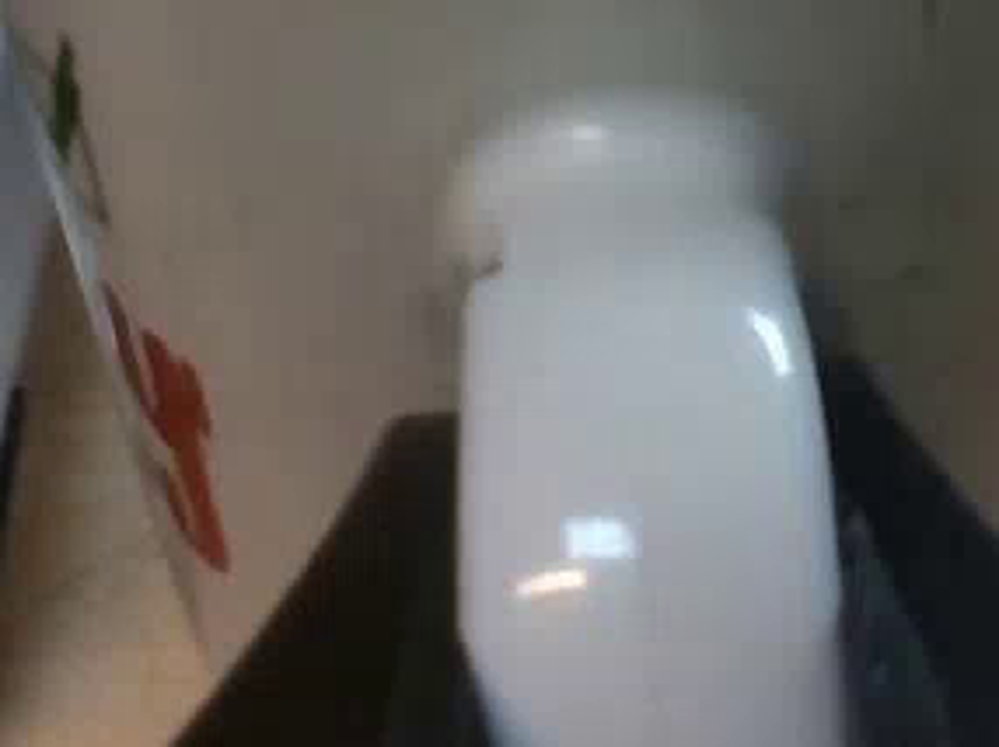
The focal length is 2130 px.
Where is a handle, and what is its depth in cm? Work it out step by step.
Position in the image: (647, 549)
Edges: (463, 488), (826, 478)
Size in the image = √((826 - 463)² + (488 - 478)²) = 363 px
Physical size ≈ 1.6 cm
Depth = focal length · physical size / size in the image = 2130 · 1.6 / 363 = 9.4 cm
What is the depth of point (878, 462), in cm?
9.8
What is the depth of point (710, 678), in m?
0.086
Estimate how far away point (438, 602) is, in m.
0.087
